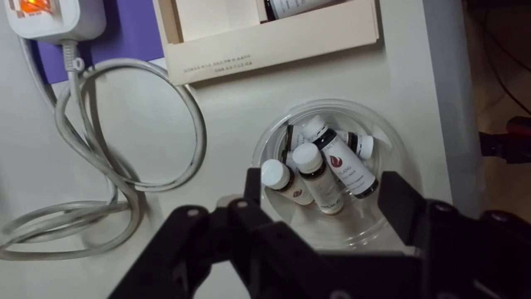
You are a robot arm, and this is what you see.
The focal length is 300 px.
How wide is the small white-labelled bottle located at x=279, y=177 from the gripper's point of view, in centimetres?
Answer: 2.1 centimetres, roughly.
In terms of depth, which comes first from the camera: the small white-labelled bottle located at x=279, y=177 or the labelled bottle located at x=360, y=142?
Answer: The small white-labelled bottle is closer to the camera.
